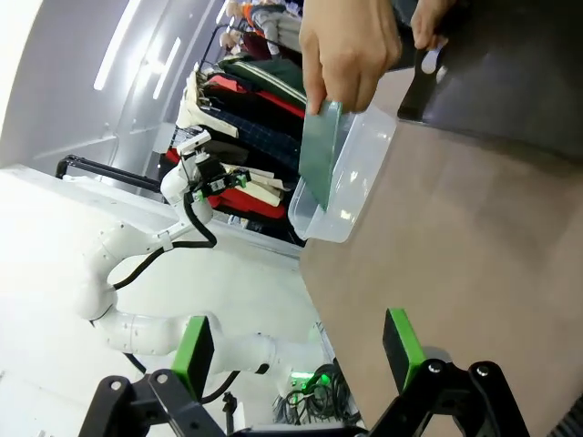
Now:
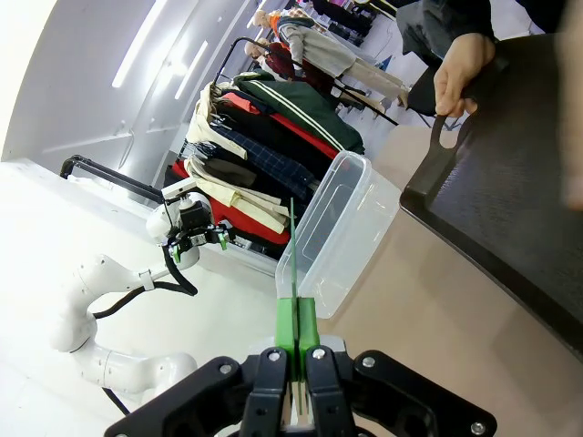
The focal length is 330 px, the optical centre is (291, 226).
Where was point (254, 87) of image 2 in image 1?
[239, 69]
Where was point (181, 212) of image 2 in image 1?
[198, 165]
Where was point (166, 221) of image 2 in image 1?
[183, 177]
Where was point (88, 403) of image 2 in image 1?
hidden
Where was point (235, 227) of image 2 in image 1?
[232, 206]
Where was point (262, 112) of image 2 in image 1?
[249, 91]
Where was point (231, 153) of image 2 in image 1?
[222, 133]
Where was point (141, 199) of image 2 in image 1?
[138, 191]
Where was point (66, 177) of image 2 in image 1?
[61, 178]
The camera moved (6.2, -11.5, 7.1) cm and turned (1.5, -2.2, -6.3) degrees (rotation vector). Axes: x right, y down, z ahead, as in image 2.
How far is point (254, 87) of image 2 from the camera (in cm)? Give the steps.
Same point in image 1: (239, 69)
Lens distortion: too large to triangulate
Depth ≈ 156.8 cm
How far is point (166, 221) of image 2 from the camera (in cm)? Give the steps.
Same point in image 1: (183, 177)
Lens distortion: too large to triangulate
Depth ≈ 71.8 cm
